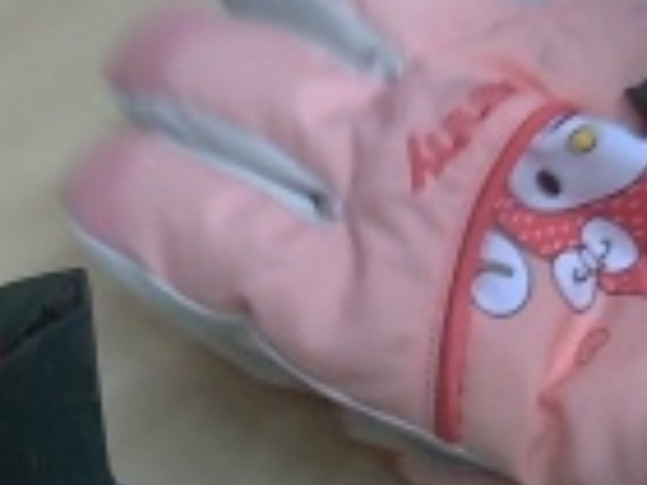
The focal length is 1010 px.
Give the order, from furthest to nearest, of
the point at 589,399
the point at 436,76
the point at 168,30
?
the point at 168,30 > the point at 436,76 > the point at 589,399

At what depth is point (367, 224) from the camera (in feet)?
0.524

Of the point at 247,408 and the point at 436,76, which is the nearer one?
the point at 436,76

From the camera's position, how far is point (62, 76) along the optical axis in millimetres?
280

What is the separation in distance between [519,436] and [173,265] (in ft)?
0.212

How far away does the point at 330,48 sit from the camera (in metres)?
0.179

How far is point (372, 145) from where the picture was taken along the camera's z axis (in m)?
0.164

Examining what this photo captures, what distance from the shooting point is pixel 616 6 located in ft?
0.581

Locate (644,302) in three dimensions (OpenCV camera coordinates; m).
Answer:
(0.049, 0.009, 0.147)

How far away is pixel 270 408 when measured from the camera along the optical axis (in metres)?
0.220

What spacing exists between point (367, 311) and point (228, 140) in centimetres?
4.2

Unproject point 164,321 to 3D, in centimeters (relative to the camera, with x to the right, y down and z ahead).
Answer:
(-3.5, 1.8, 23.4)

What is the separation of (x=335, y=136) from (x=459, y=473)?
73 mm

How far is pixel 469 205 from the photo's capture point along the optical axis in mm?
154

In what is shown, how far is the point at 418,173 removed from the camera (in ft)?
0.519

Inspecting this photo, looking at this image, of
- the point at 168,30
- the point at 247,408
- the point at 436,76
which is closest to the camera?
the point at 436,76

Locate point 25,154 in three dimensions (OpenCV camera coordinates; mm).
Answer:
(-74, -22, 265)

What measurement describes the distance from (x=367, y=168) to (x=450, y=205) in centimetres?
1.6

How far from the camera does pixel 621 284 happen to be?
0.490ft

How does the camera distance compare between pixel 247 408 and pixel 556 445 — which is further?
pixel 247 408

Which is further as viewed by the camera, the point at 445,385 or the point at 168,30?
the point at 168,30

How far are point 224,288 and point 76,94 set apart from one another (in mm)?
128

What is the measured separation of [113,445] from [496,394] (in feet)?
0.328
